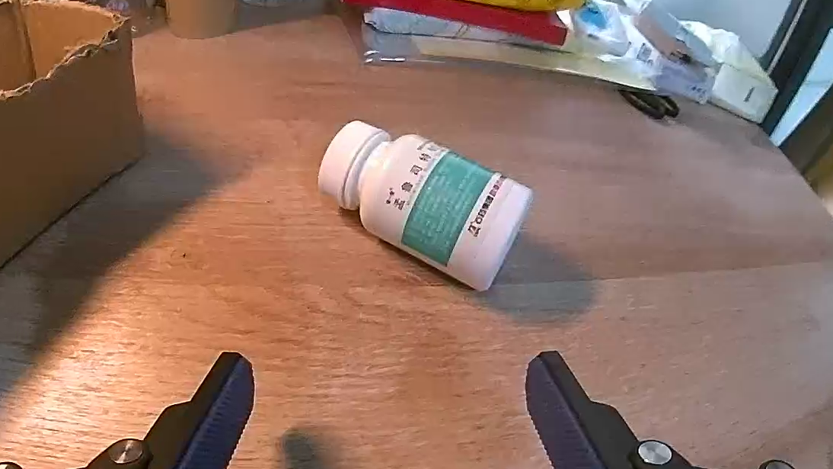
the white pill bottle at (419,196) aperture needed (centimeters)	4.0
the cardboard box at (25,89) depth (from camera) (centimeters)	12.0
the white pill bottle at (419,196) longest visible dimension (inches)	3.0
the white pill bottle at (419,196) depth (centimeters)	16.4
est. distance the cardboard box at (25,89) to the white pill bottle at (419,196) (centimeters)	14.6
